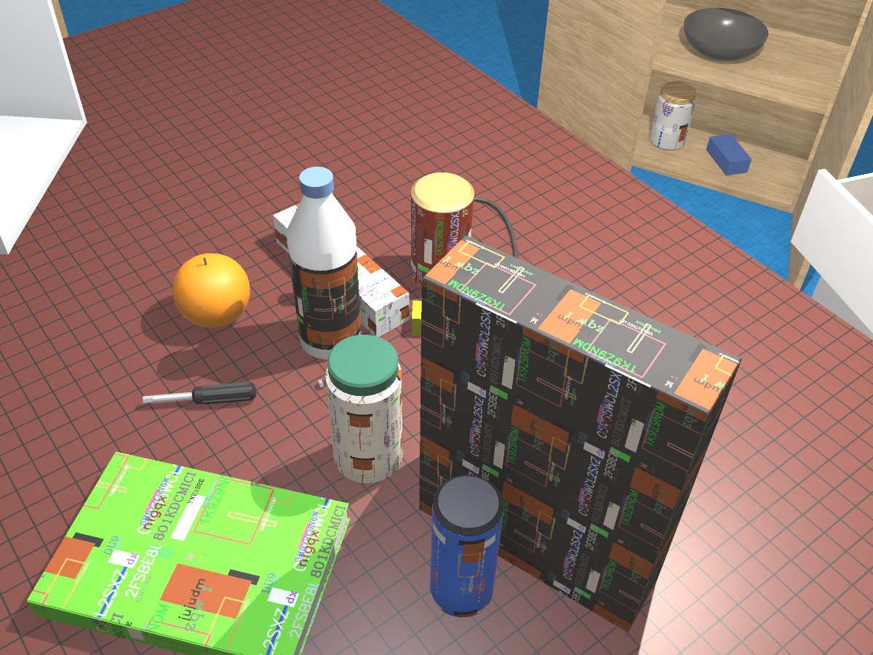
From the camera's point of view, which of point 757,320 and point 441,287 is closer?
point 441,287

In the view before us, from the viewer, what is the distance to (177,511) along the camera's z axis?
803mm

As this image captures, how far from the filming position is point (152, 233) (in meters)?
1.094

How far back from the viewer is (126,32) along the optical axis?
1417 mm

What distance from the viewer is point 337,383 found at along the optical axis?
765 mm

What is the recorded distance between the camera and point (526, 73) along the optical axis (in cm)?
251.3

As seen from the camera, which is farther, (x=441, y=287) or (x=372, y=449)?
(x=372, y=449)

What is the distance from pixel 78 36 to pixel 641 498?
1.166 meters

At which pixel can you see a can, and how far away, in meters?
(465,544), 0.681 meters

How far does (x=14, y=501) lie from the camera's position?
83.6 centimetres

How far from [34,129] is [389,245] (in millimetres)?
517

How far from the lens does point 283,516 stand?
2.629ft

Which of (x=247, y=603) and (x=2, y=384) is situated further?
(x=2, y=384)

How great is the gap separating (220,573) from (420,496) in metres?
0.182

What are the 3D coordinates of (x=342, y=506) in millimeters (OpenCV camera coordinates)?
(-82, 156, 809)

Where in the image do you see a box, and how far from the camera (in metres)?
(565, 421), 0.637 metres

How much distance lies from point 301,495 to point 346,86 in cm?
70.6

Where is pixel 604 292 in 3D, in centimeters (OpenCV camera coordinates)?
(18.9, -3.9, 104.0)

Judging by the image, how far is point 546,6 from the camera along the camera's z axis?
278.1cm
